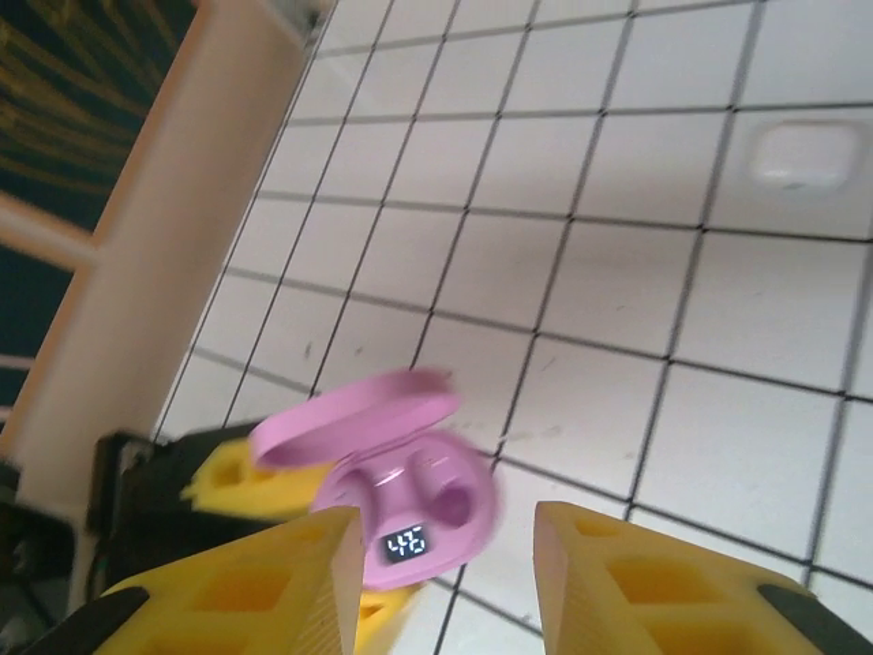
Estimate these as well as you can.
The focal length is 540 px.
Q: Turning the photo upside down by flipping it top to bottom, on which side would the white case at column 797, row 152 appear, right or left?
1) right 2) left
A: 1)
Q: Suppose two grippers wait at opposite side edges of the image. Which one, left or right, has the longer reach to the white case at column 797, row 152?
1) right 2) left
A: 2)
